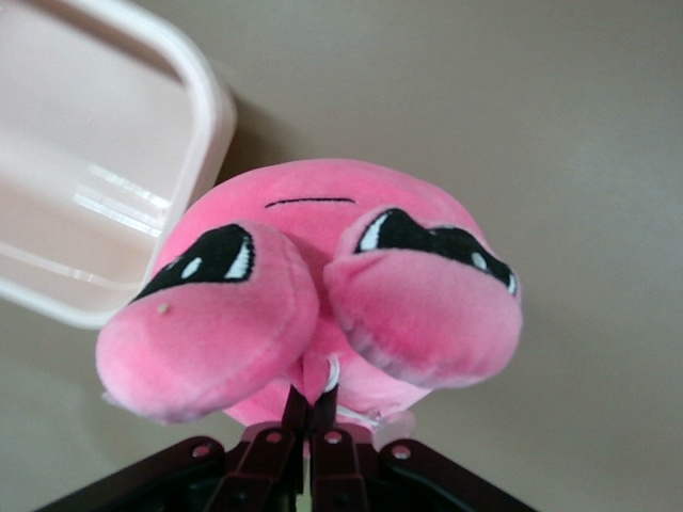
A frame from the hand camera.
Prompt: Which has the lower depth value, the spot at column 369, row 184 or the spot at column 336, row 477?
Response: The spot at column 336, row 477

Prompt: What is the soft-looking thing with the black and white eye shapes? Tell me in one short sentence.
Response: It is a pink stuffed toy.

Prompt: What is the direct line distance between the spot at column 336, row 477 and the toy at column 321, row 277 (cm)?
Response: 7 centimeters

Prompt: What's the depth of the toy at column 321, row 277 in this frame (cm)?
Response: 15 centimeters

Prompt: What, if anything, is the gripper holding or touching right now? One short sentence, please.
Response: The gripper is pinching part of a pink plush toy.

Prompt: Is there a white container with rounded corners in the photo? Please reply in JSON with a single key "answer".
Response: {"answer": "yes"}

